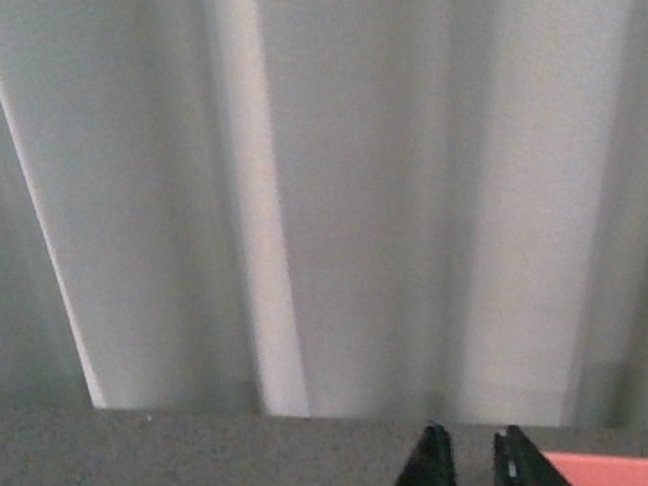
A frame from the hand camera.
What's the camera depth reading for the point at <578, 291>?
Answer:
about 47.3 centimeters
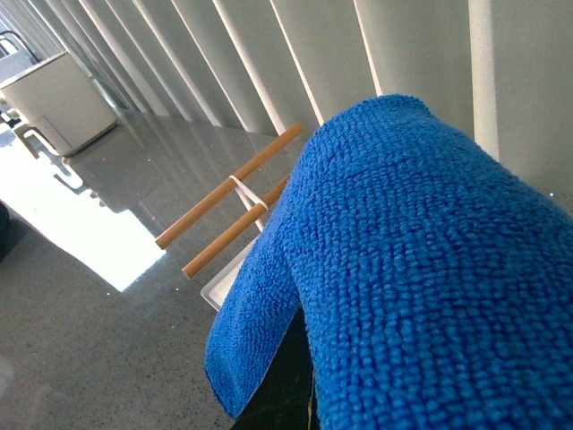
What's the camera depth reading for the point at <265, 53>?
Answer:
about 62.0 centimeters
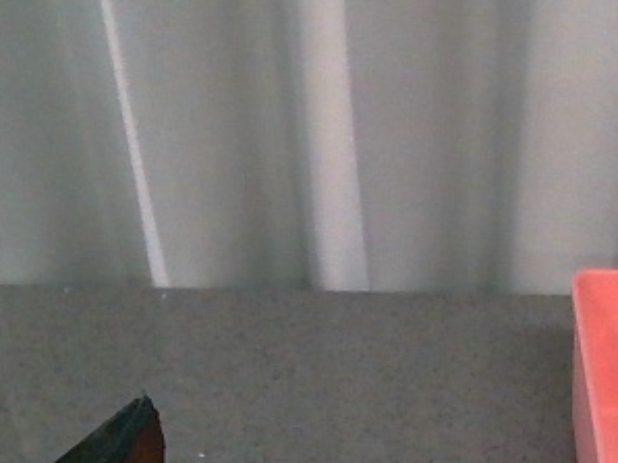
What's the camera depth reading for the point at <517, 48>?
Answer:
about 57.6 centimeters
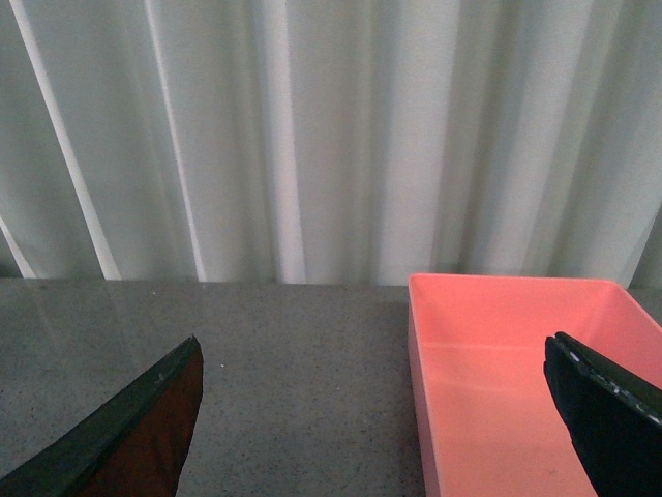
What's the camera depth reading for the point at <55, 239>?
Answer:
about 68.8 centimeters
